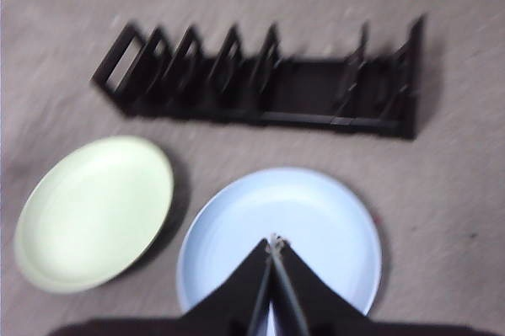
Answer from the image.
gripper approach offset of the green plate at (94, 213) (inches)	12
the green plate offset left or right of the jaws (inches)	left: 9
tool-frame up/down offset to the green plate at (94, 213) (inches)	down: 6
